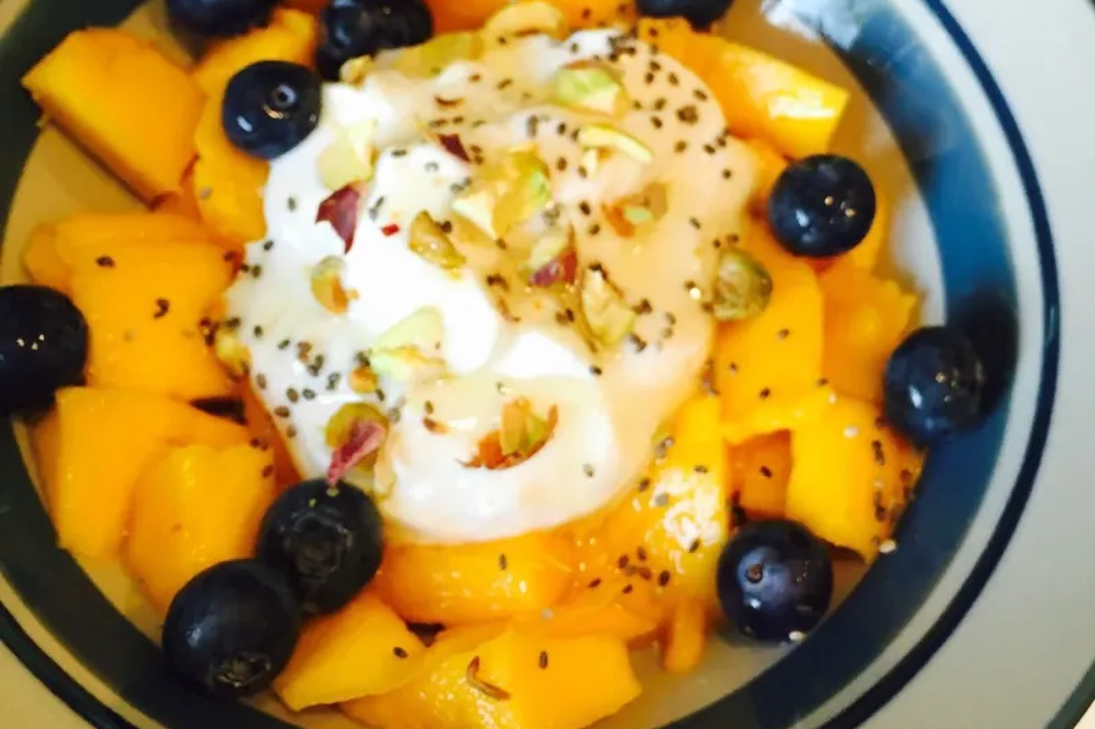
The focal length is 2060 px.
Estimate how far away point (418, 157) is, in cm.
26.1
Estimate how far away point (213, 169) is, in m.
0.270
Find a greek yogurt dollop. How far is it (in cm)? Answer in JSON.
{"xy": [487, 284], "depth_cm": 25.5}
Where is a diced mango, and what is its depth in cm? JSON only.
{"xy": [503, 696], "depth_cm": 23.6}
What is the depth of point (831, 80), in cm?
28.5
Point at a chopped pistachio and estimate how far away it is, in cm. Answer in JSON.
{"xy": [432, 55], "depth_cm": 27.8}
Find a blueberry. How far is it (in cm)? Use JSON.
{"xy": [231, 629], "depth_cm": 23.0}
